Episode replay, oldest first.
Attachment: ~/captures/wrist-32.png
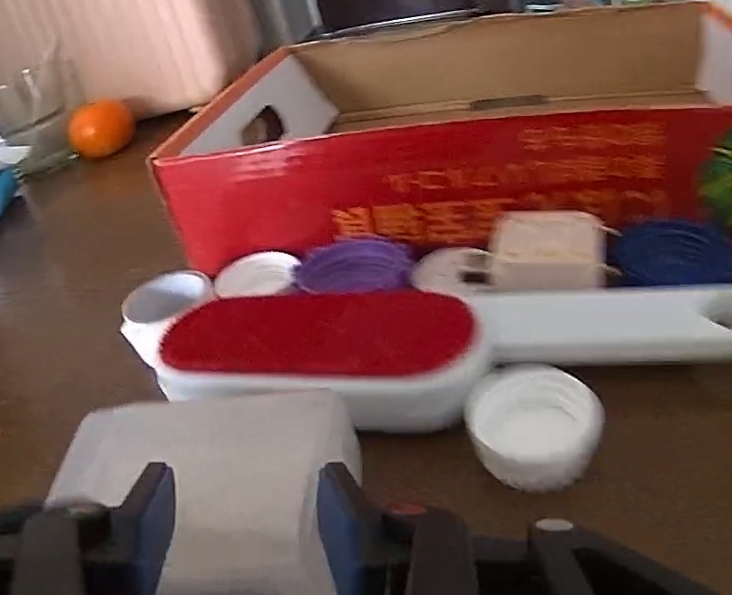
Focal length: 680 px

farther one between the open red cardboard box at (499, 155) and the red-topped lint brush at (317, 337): The open red cardboard box
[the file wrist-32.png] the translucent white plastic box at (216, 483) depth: 0.154m
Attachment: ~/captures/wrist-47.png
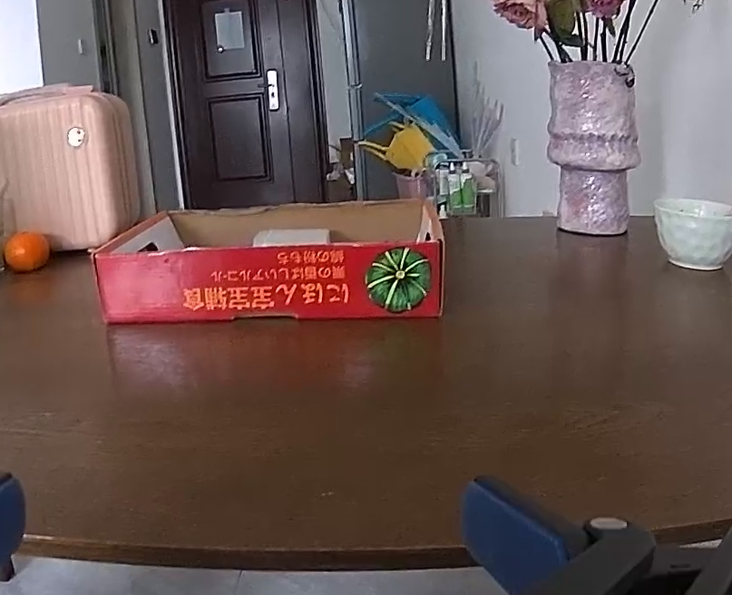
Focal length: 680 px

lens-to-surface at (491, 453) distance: 0.380m
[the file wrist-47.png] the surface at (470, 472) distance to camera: 0.361m
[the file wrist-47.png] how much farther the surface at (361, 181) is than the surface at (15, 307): 2.812m
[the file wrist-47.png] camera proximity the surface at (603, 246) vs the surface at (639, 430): The surface at (639, 430)
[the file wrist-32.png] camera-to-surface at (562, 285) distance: 0.247m
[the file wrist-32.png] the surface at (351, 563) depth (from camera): 0.094m
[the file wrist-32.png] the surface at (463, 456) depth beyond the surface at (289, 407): 0.043m
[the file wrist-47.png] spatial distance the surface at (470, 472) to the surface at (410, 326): 0.236m
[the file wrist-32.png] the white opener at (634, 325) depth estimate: 0.222m
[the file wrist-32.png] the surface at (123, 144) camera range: 0.610m
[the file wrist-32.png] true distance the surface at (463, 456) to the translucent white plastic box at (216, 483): 0.092m
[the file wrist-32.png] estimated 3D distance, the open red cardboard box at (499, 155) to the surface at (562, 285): 0.065m
